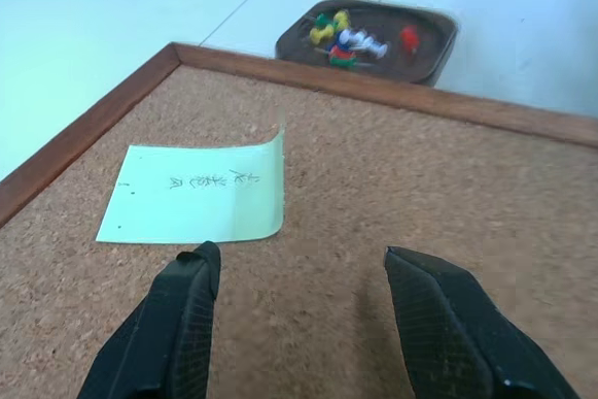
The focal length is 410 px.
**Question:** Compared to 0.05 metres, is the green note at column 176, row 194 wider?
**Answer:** Yes.

